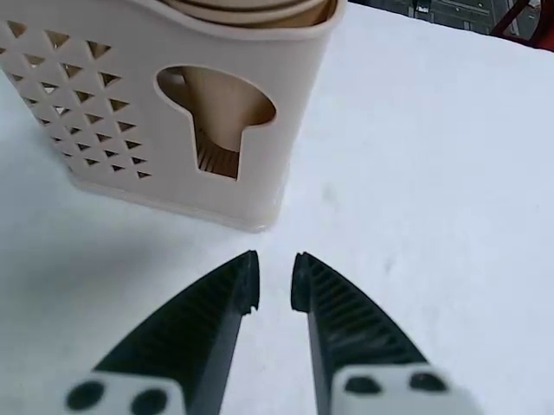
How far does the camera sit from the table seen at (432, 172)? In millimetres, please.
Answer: 306
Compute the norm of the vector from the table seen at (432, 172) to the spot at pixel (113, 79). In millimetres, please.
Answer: 235
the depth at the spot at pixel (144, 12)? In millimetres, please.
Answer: 131
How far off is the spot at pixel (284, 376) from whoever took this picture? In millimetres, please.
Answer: 224
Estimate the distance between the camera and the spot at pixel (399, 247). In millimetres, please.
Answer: 272
